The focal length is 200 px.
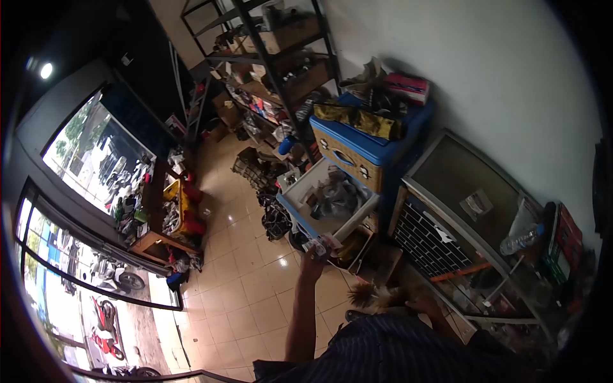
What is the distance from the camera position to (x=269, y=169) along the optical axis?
7.310ft

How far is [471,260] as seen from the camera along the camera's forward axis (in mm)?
588

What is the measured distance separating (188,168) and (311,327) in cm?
348.1

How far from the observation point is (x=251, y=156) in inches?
82.11

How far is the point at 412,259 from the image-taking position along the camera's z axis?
4.047ft

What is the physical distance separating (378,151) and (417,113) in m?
0.303

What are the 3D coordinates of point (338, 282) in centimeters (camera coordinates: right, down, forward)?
(23.0, 77.0, 145.5)

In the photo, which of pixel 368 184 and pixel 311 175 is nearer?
pixel 368 184

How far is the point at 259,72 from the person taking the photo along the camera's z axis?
120.9cm

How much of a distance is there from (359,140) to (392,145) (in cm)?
12.6

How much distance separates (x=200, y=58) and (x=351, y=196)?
10.367ft

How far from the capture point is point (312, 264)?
22.72 inches

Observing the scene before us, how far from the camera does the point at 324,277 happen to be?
1467 mm

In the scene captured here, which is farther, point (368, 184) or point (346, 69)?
point (346, 69)

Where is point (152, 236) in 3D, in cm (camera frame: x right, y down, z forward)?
(-161.6, 49.3, 148.0)

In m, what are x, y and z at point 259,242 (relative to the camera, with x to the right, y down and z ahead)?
(-0.536, 0.569, 1.968)

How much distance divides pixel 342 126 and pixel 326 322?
1494 millimetres

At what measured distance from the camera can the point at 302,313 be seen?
1.539ft

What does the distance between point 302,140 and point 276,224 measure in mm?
916

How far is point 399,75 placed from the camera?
0.729 metres
